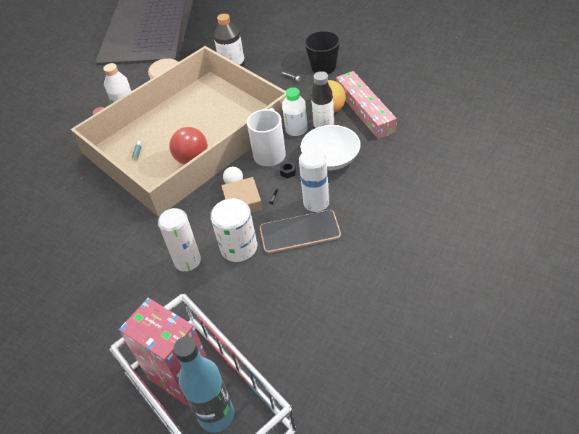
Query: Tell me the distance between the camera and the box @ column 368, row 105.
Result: 1.39 m
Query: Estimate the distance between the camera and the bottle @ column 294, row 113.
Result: 1.36 m
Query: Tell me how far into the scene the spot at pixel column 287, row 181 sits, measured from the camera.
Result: 1.32 m
